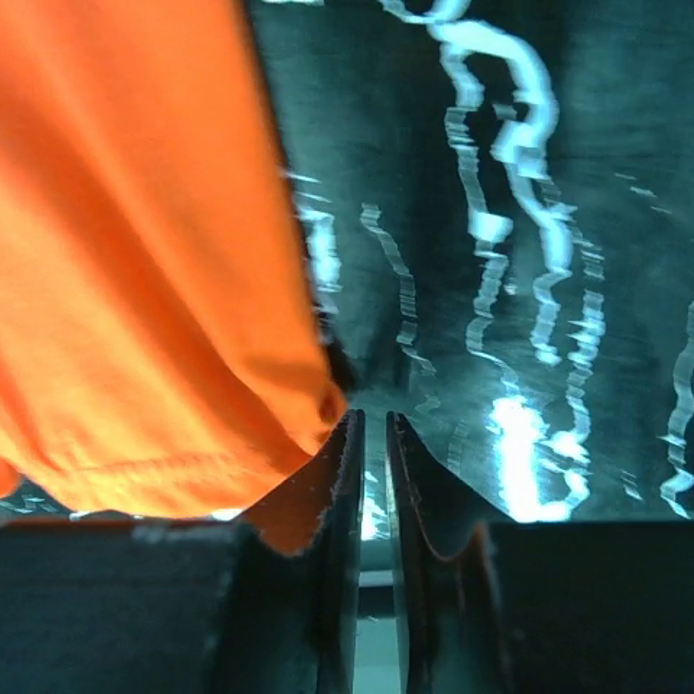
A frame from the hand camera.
end effector tip to the orange t-shirt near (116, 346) distance ... 0.07 m
